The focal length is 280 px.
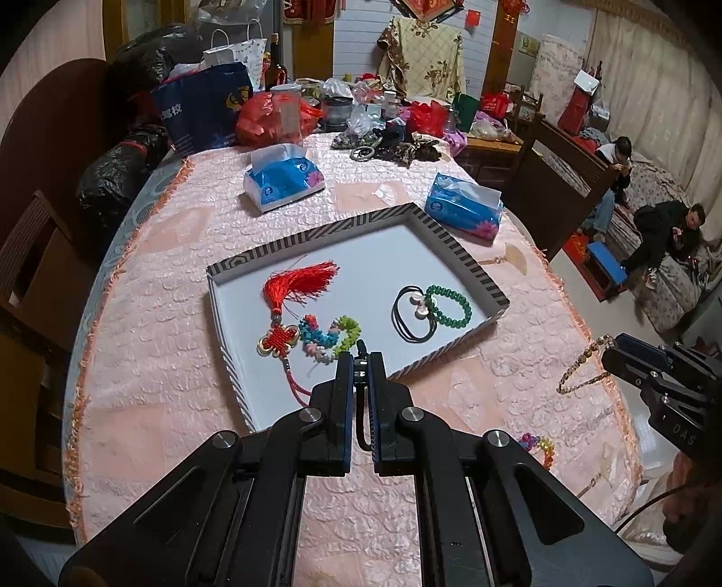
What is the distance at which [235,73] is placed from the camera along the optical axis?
52.4 cm

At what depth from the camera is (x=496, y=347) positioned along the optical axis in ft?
1.04

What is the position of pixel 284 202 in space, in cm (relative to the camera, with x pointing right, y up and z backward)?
(-13.0, 16.7, -46.9)

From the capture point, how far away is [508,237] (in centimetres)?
45.2

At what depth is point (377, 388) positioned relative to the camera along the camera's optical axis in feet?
0.30

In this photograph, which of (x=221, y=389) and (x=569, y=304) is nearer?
(x=221, y=389)

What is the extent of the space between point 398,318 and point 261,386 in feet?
0.59

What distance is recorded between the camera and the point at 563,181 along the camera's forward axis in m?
0.66

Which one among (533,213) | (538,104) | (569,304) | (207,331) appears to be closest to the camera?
(207,331)

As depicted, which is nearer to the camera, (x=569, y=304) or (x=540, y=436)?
(x=540, y=436)

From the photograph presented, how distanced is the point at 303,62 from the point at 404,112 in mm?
1201

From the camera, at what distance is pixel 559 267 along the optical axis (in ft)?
5.08

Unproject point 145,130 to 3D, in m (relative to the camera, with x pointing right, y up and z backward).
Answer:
(-0.839, 0.653, -0.709)

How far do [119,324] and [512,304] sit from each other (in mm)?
588

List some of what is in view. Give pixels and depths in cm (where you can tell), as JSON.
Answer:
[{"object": "green bead bracelet", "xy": [451, 303]}, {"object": "rainbow bead bracelet", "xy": [534, 441]}, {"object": "gold chain", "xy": [581, 366]}, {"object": "colourful knotted bracelet", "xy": [332, 337]}, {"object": "red tassel knot", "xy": [296, 285], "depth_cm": 35.5}, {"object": "striped-rim tray", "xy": [452, 244], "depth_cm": 38.4}]

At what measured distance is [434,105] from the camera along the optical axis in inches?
55.70

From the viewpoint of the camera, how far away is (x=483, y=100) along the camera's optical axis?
248.0cm

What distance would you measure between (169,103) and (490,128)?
2093 millimetres
